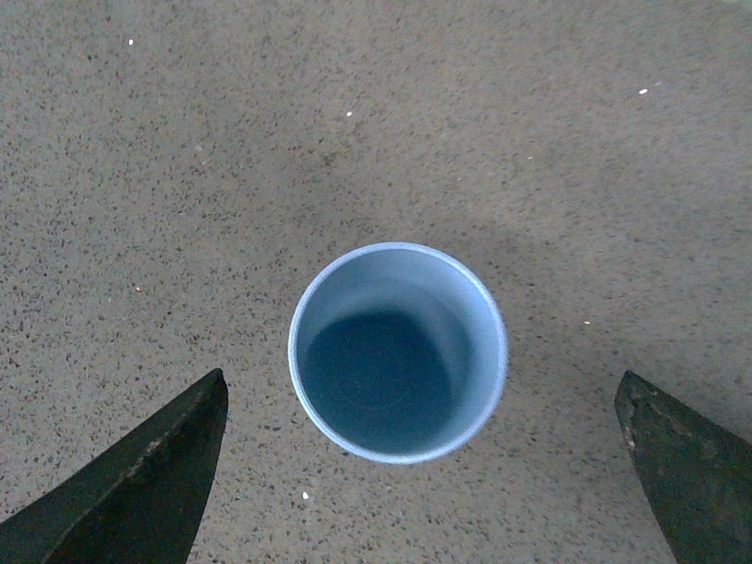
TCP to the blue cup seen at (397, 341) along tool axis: 5.5 inches
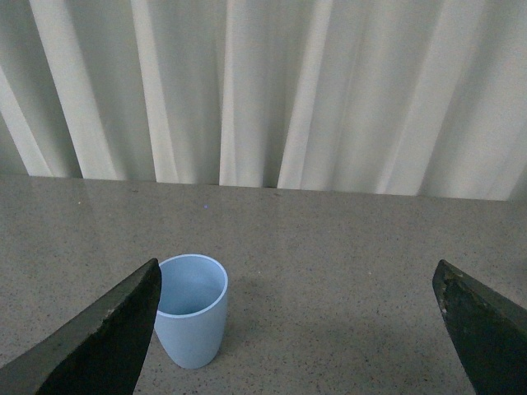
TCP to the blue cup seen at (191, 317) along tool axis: 4.6 inches
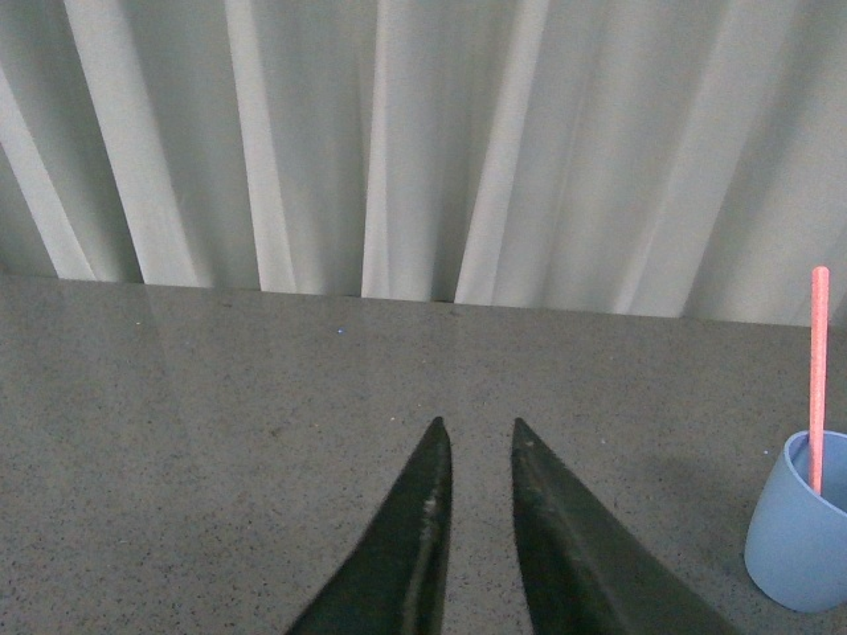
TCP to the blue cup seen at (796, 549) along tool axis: 5.2 inches
